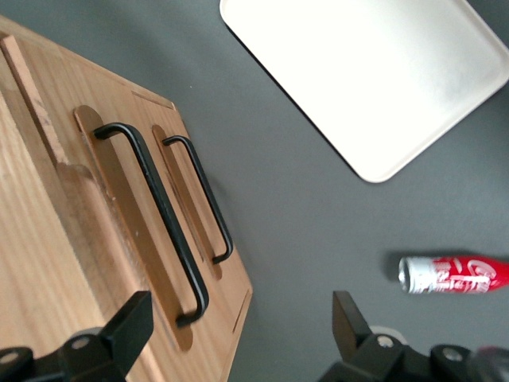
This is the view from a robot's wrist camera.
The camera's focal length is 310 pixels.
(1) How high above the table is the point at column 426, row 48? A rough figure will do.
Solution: It's 0 inches up.
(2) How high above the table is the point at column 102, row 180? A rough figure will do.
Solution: Its height is 11 inches.
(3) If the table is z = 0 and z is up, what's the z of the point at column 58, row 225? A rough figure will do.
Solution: It's 13 inches up.
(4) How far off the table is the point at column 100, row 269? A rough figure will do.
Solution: Its height is 13 inches.
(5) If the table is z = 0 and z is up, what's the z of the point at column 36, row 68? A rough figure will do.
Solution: It's 12 inches up.
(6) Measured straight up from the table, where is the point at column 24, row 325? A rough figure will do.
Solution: Its height is 13 inches.
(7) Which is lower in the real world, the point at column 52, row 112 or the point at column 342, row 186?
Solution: It's the point at column 342, row 186.
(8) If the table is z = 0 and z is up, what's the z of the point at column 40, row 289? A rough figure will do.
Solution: Its height is 13 inches.
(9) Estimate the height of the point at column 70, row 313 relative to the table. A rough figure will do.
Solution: It's 13 inches up.
